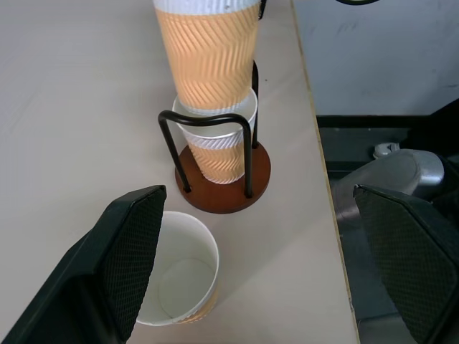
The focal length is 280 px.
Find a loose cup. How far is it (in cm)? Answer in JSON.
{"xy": [178, 278], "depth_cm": 25.0}
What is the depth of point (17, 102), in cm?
38.1
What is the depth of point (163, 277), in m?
0.250
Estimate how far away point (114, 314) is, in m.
0.065
